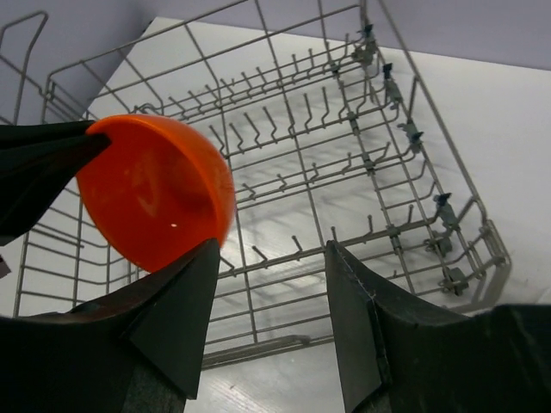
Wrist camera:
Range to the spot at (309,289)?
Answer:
Around 17.6 in.
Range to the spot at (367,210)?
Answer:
Around 18.3 in.
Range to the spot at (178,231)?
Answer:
Around 9.9 in.
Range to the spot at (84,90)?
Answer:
Around 29.3 in.
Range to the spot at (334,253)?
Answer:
Around 4.8 in.
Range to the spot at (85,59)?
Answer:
Around 20.0 in.
